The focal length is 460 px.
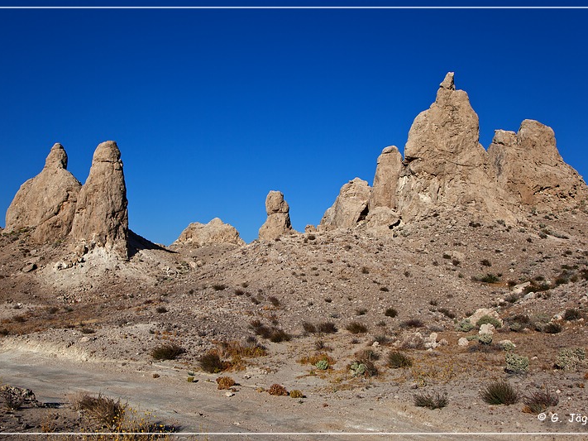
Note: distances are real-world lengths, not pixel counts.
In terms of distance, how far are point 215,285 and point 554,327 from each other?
21387 mm

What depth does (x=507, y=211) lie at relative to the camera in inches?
1717

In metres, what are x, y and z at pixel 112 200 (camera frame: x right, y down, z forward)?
(-18.43, -2.01, 46.72)

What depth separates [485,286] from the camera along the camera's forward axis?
32390mm

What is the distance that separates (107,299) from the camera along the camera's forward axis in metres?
39.1

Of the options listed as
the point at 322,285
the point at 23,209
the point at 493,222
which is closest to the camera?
the point at 322,285

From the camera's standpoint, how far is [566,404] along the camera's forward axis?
11044 mm

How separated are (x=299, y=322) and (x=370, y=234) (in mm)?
17217

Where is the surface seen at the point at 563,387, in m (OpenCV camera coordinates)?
(6.95, 4.31, 12.19)

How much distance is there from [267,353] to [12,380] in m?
9.67

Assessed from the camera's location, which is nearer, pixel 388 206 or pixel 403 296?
pixel 403 296

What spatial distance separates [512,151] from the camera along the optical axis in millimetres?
58772

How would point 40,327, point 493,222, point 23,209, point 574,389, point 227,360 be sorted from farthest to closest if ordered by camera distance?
point 23,209
point 493,222
point 40,327
point 227,360
point 574,389

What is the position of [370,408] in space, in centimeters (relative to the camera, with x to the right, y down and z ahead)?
(204, 499, 1239)

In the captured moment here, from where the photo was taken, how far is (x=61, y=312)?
33909mm

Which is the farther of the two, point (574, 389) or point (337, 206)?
point (337, 206)

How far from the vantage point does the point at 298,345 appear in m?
21.8

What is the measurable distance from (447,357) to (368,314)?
33.7ft

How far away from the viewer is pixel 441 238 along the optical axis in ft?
128

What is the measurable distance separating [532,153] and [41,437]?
206ft

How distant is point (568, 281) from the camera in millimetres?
28598

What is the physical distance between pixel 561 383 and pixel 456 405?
10.1 feet

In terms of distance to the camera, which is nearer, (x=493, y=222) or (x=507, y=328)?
(x=507, y=328)
